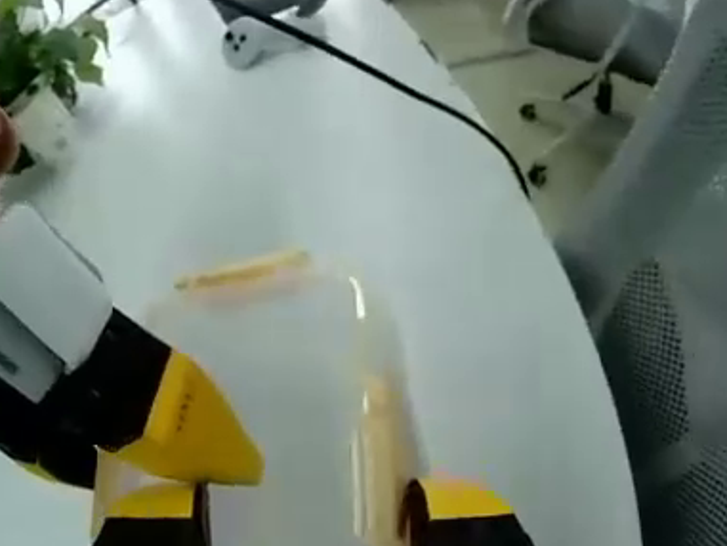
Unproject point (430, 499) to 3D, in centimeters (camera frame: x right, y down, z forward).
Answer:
(1.8, 5.3, 8.6)

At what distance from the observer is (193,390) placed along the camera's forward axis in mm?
87

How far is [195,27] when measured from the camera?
2.075 ft

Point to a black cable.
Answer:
(334,54)

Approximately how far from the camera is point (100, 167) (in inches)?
15.85

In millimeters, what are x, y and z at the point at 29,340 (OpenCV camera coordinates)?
(-61, 12, 56)

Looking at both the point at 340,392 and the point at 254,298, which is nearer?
the point at 340,392

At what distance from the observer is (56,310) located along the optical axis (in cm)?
5.9

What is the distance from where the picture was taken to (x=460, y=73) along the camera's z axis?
1.651m

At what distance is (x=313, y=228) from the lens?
10.49 inches

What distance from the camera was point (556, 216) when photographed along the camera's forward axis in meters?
1.139

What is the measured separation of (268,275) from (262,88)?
25.2cm

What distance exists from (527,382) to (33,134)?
61.5cm

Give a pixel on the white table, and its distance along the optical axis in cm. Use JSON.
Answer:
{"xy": [258, 159], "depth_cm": 32.3}

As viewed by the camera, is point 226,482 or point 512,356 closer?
point 226,482

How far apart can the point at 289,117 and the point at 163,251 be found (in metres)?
0.166

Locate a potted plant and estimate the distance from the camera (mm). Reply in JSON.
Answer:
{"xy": [39, 54], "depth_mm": 367}

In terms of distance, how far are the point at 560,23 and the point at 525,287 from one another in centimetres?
104.5

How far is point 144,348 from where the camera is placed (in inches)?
3.15

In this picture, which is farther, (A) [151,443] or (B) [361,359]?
(B) [361,359]

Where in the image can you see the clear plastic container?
[296,407]
